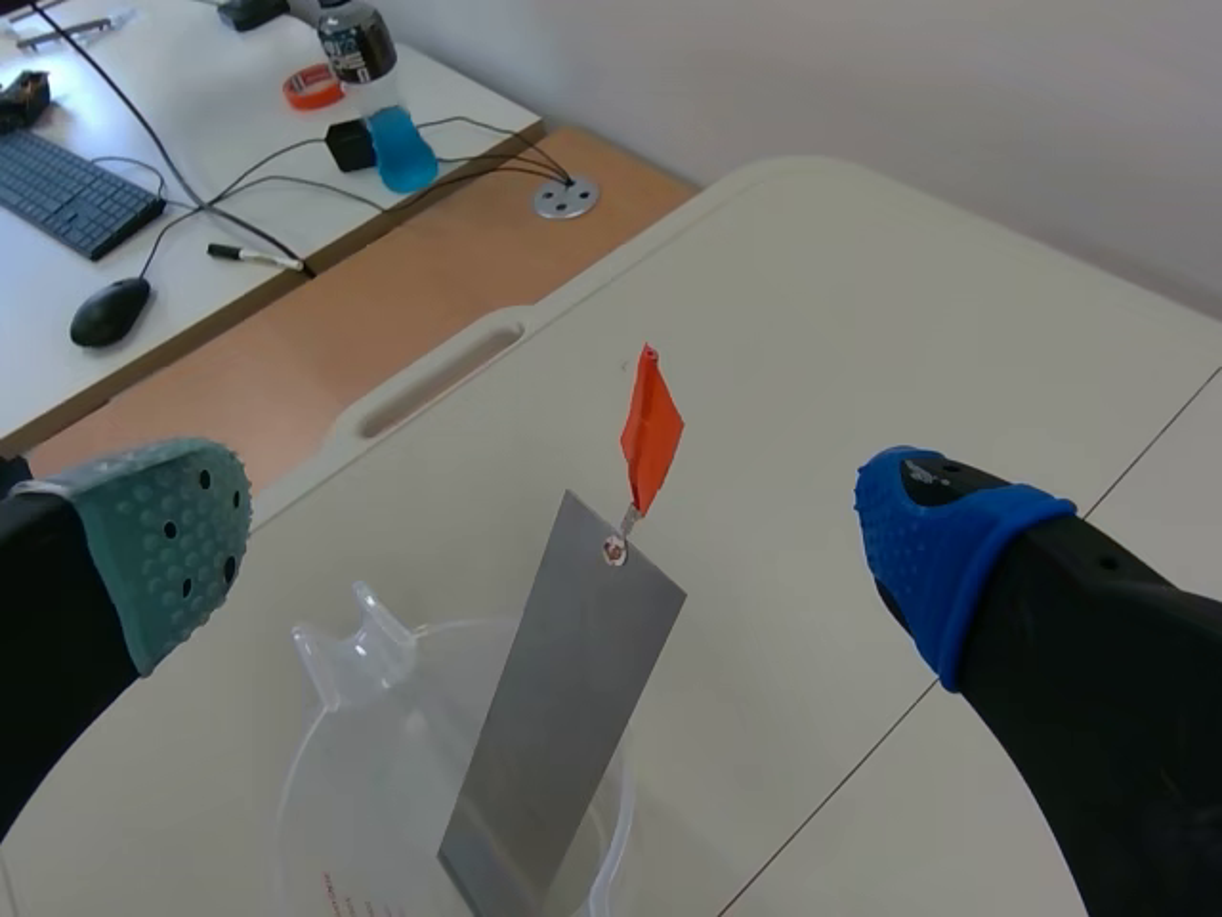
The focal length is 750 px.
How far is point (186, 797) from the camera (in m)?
0.281
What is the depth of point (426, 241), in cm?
83.1
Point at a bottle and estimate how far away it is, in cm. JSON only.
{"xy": [354, 33], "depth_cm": 73.2}
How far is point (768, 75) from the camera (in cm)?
63.7
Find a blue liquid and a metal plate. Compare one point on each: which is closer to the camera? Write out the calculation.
Blue liquid: pixel (405, 157), depth ~ 86.2 cm
Metal plate: pixel (596, 625), depth ~ 18.2 cm
Depths: 18.2 < 86.2
Closer: metal plate
